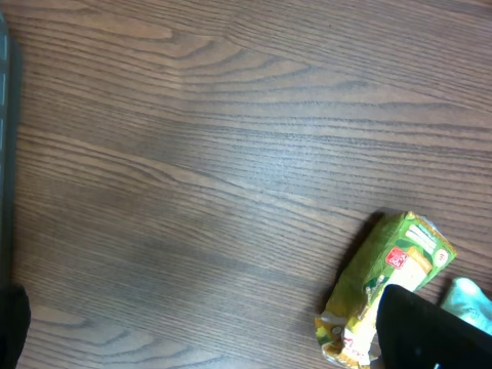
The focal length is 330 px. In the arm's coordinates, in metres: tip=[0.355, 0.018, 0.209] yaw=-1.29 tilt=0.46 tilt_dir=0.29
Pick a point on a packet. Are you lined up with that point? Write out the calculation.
Packet: pixel (405, 252)
Where the gripper would land: (198, 222)
Error right in the image ≈ 0.166 m
Error up in the image ≈ -0.019 m
Image right, in the arm's axes = (cos(yaw), sin(yaw)) = (cos(-1.29), sin(-1.29)) = (0.277, -0.961)
Image up, in the arm's axes = (-sin(yaw), cos(yaw)) = (0.961, 0.277)
Move = error right × image right + error up × image up = 0.166 × (0.277, -0.961) + (-0.019) × (0.961, 0.277) = (0.028, -0.165) m
New position = tip + move = (0.355, 0.018) + (0.028, -0.165) = (0.383, -0.147) m
Length of the move = √(0.028² + (-0.165)²) = 0.167 m
Lined up (within 0.02 m)? 0.167 ≥ 0.02, so no
